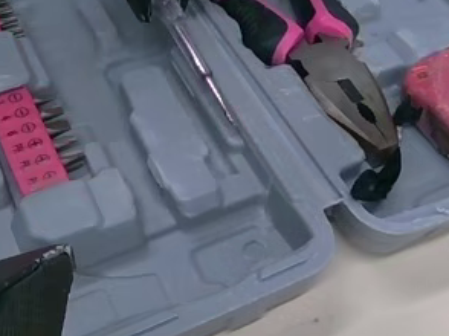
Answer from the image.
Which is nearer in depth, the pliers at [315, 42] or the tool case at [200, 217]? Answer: the tool case
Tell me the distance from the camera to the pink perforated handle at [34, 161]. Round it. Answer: approx. 8 in
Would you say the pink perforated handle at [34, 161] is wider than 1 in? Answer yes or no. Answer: no
